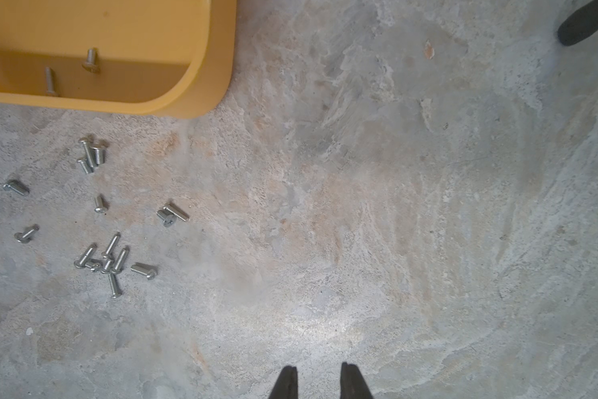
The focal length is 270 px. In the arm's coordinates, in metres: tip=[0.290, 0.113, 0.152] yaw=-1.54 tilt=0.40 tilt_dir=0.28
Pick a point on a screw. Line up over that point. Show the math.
Screw: at (21, 236)
Spot straight below the gripper: (337, 272)
Error right in the image ≈ -0.307 m
Error up in the image ≈ 0.023 m
Image right, in the arm's axes = (cos(yaw), sin(yaw)) = (cos(-1.54), sin(-1.54)) = (0.031, -1.000)
Image up, in the arm's axes = (-sin(yaw), cos(yaw)) = (1.000, 0.031)
Move = error right · image right + error up · image up = -0.307 · (0.031, -1.000) + 0.023 · (1.000, 0.031) = (0.013, 0.308) m
Goal = tip + move = (0.290, 0.113) + (0.013, 0.308) = (0.303, 0.421) m
Length of the move = √(0.013² + 0.308²) = 0.308 m
Lined up before the move (within 0.02 m)? 0.308 ≥ 0.02, so no
